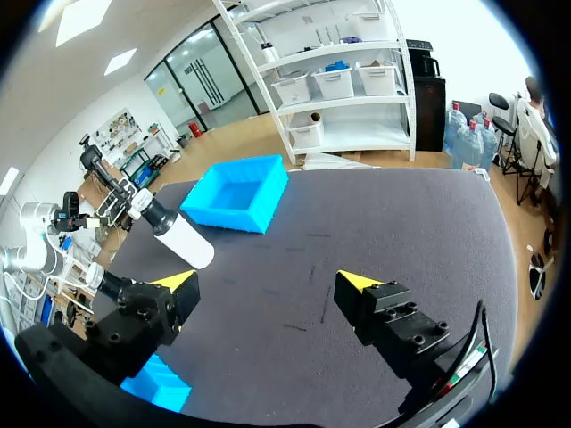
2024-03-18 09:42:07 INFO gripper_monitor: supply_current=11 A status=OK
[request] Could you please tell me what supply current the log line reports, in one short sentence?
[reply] The log line reports a supply current of 11 A.
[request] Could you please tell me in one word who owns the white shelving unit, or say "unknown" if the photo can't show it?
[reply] Unknown
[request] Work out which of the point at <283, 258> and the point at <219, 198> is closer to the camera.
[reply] the point at <283, 258>
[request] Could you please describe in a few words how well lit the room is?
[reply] Brightly lit, with overexposed areas
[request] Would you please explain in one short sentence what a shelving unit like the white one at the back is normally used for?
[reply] It is normally used for storing and organising items.
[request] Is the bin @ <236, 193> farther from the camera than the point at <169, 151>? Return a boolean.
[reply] false
